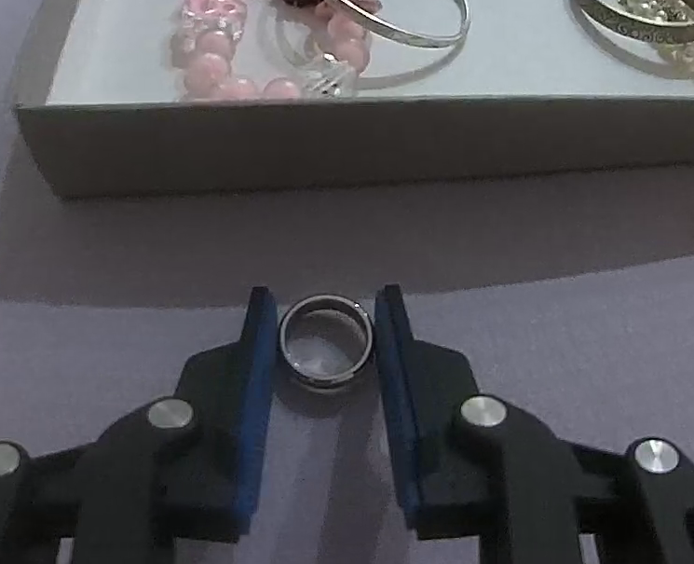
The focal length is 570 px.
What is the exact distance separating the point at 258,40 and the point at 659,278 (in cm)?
14.8

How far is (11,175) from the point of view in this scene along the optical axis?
5.69 inches

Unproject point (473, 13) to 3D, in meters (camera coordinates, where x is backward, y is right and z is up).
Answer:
(-0.199, 0.050, 0.101)

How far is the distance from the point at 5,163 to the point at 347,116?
104mm

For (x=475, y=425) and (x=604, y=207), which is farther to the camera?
(x=604, y=207)

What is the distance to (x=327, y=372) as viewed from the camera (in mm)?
128

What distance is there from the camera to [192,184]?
143mm

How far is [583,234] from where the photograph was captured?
0.155 meters

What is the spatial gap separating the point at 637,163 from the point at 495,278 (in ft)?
0.221

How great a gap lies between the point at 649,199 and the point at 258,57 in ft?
0.443

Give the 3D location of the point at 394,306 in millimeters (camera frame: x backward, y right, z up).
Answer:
(-116, 10, -5)

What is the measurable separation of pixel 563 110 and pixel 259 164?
7.9cm

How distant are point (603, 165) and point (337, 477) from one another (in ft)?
0.390

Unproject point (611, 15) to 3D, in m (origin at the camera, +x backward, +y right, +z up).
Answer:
(-0.196, 0.109, 0.103)

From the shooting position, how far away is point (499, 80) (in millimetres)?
182

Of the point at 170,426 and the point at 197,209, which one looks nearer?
the point at 170,426

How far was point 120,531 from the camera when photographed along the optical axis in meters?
0.061

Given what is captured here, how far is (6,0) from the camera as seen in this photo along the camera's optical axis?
0.600 ft

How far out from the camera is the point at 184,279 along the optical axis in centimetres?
13.7

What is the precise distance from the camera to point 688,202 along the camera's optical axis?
0.165m

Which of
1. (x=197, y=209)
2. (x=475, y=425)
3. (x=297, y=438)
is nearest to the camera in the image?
(x=475, y=425)

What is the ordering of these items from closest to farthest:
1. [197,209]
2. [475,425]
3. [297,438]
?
[475,425] < [297,438] < [197,209]

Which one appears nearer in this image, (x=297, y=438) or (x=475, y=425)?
(x=475, y=425)
